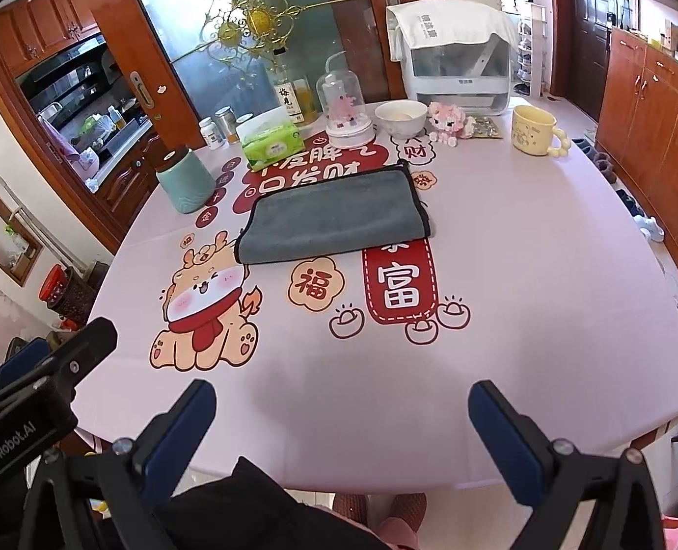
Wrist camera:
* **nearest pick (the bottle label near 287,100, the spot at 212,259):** The spot at 212,259.
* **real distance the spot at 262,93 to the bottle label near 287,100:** 16.2 cm.
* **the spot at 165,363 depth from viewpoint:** 39.7 cm.
